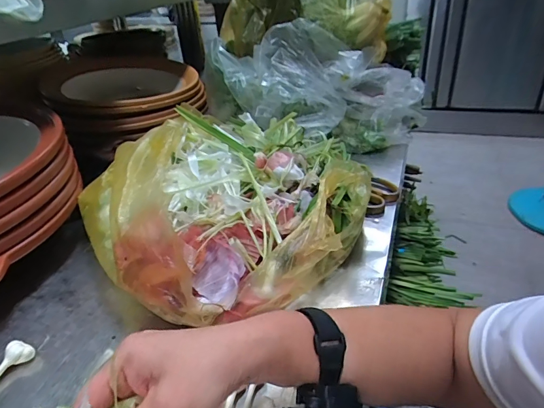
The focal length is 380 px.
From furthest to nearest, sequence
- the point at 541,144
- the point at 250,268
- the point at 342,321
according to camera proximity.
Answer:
the point at 541,144 → the point at 250,268 → the point at 342,321

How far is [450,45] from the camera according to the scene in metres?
2.155

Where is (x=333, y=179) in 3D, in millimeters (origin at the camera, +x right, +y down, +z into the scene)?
(74, -30, 460)

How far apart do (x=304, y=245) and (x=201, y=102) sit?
2.004 ft

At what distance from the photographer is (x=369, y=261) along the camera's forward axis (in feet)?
1.630

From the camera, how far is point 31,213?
1.679 ft

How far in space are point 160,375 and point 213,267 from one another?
18.3 cm

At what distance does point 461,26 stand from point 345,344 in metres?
2.400

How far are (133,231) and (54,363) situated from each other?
0.163 m

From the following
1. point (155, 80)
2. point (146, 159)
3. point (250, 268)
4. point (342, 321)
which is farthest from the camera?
point (155, 80)

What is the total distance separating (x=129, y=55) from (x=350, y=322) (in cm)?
104.6

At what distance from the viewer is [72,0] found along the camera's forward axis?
2.243ft

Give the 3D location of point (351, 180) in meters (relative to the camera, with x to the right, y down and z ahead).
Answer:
(0.099, -0.029, 0.478)

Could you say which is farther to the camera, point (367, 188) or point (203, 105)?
point (203, 105)

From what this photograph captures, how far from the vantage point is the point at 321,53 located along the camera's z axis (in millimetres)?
721

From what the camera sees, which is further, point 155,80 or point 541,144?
point 541,144

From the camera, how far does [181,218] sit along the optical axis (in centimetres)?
45.1

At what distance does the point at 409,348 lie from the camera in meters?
0.318

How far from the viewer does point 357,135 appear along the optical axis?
0.752 meters

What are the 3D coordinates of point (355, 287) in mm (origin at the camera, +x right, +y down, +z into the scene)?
(101, 101, 461)

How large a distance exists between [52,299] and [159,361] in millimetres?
326

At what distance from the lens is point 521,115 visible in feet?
8.081

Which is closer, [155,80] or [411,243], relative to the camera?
[411,243]
